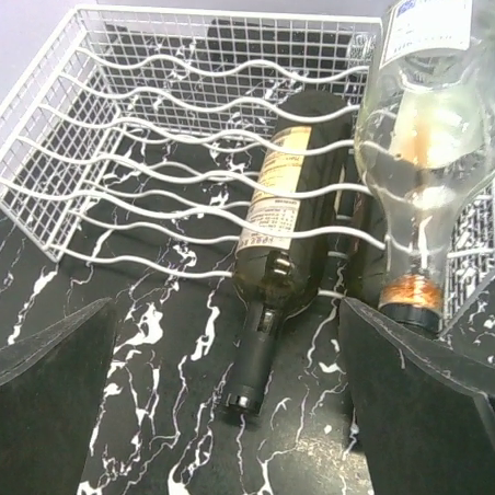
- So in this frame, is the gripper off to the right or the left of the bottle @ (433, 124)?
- Left
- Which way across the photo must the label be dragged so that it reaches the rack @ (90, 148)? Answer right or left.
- Left
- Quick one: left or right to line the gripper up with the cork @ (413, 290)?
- Right
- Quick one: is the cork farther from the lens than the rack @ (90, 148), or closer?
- Closer
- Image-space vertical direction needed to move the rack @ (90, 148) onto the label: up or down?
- Up
